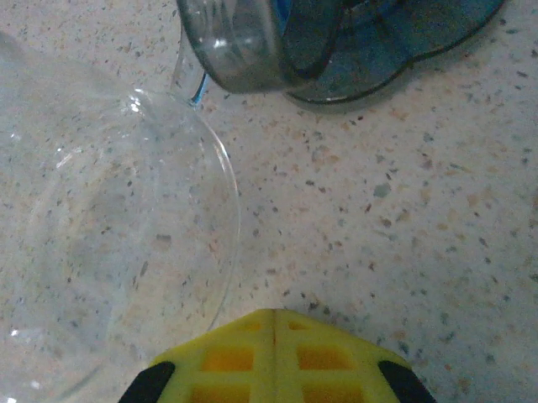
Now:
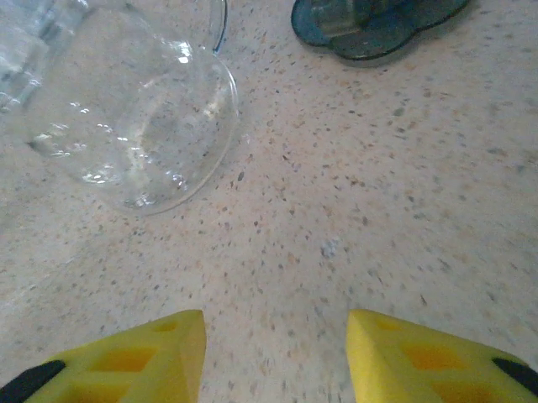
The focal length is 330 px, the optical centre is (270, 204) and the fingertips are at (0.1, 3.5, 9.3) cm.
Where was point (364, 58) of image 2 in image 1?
[328, 102]
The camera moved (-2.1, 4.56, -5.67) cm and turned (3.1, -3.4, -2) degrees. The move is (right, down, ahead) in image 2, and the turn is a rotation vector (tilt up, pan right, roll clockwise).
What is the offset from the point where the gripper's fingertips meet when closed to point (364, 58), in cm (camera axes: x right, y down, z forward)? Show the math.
Same point in image 1: (328, 102)
Lens distortion: small
With the camera's turn undone = (328, 102) rotated by (-3.1, 3.4, 2) degrees = (351, 123)
Parallax in y = 123 - 58 = 65 px
Pixels from centre = 123 - 204 = -81 px
Depth = (focal length × move down - pixels from centre × move ahead) / parallax = (330 × 4.56 - (-81) × (-5.67)) / 65 = (1504.8 - 459.27) / 65 = 1045.53 / 65 = 16.1 cm
Right of the camera = (x - centre x) × depth / focal length = (364 - 270) × 16.1 / 330 = 4.6 cm
Down from the camera = (y - centre y) × depth / focal length = (58 - 204) × 16.1 / 330 = -7.1 cm
Offset = (right, down, depth) - fingertips = (4.6, -7.1, 16.1) - (0.1, 3.5, 9.3) = (4.5, -10.6, 6.8) cm
Between the fingers? no
